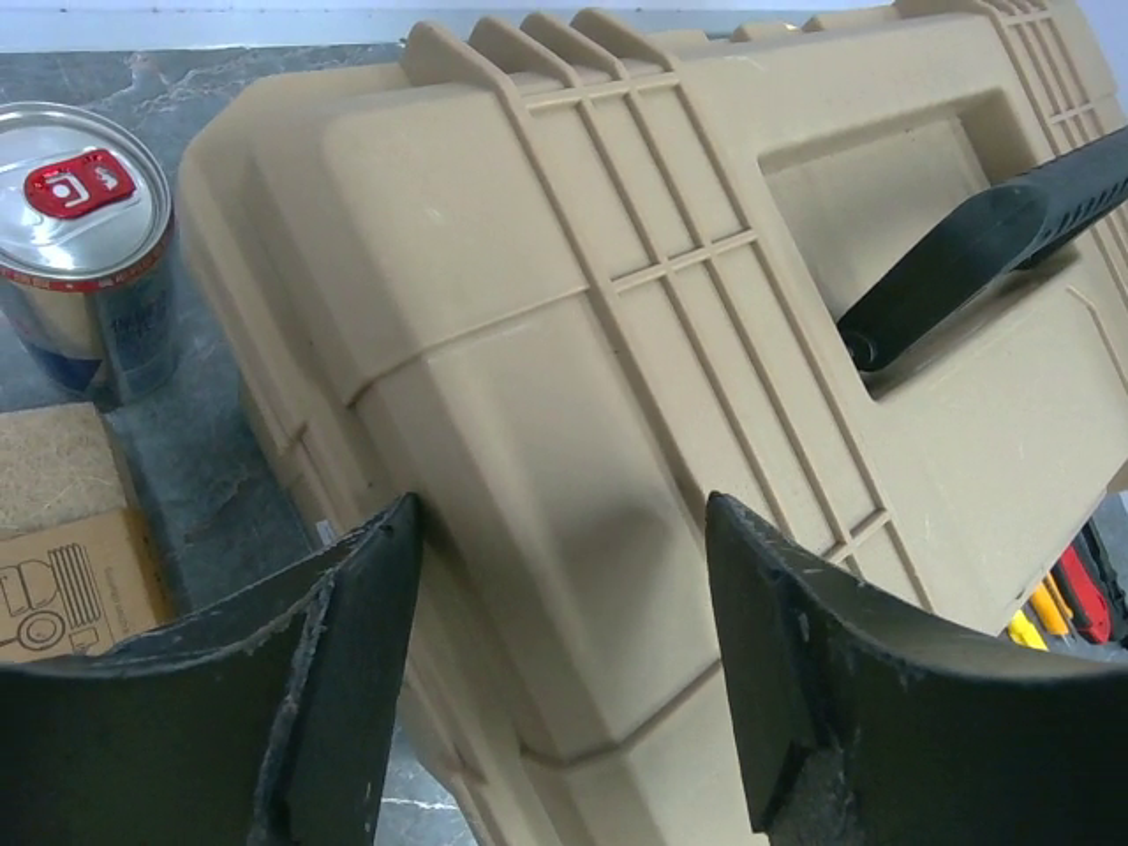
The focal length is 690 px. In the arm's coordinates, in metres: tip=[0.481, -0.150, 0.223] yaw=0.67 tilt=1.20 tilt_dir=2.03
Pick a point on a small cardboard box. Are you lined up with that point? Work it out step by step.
Small cardboard box: at (80, 582)
Spot straight below the gripper: (565, 516)
Gap right in the picture ≈ -0.106 m
Gap up in the picture ≈ -0.009 m
Picture right, in the arm's axes = (cos(yaw), sin(yaw)) = (cos(0.67), sin(0.67)) = (0.784, 0.621)
Picture up, in the arm's axes = (-sin(yaw), cos(yaw)) = (-0.621, 0.784)
Move = gap right * picture right + gap up * picture up = -0.106 * (0.784, 0.621) + (-0.009) * (-0.621, 0.784) = (-0.078, -0.073) m
New position = tip + move = (0.481, -0.150) + (-0.078, -0.073) = (0.403, -0.223) m
Length of the move = sqrt((-0.078)^2 + (-0.073)^2) = 0.107 m
Lined up (within 0.02 m)? 0.107 >= 0.02, so no
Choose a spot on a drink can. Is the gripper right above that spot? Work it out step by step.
Drink can: at (83, 189)
Spot straight below the gripper: (565, 516)
Gap right in the picture ≈ -0.111 m
Gap up in the picture ≈ 0.092 m
Picture right, in the arm's axes = (cos(yaw), sin(yaw)) = (cos(0.67), sin(0.67)) = (0.784, 0.621)
Picture up, in the arm's axes = (-sin(yaw), cos(yaw)) = (-0.621, 0.784)
Move = gap right * picture right + gap up * picture up = -0.111 * (0.784, 0.621) + 0.092 * (-0.621, 0.784) = (-0.144, 0.003) m
New position = tip + move = (0.481, -0.150) + (-0.144, 0.003) = (0.337, -0.147) m
Length of the move = sqrt((-0.144)^2 + 0.003^2) = 0.144 m
Lined up (within 0.02 m)? 0.144 >= 0.02, so no
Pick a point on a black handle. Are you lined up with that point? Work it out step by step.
Black handle: at (1024, 219)
Spot straight below the gripper: (565, 516)
Gap right in the picture ≈ 0.103 m
Gap up in the picture ≈ 0.073 m
Picture right, in the arm's axes = (cos(yaw), sin(yaw)) = (cos(0.67), sin(0.67)) = (0.784, 0.621)
Picture up, in the arm's axes = (-sin(yaw), cos(yaw)) = (-0.621, 0.784)
Move = gap right * picture right + gap up * picture up = 0.103 * (0.784, 0.621) + 0.073 * (-0.621, 0.784) = (0.035, 0.121) m
New position = tip + move = (0.481, -0.150) + (0.035, 0.121) = (0.516, -0.029) m
Length of the move = sqrt(0.035^2 + 0.121^2) = 0.126 m
Lined up (within 0.02 m)? 0.126 >= 0.02, so no
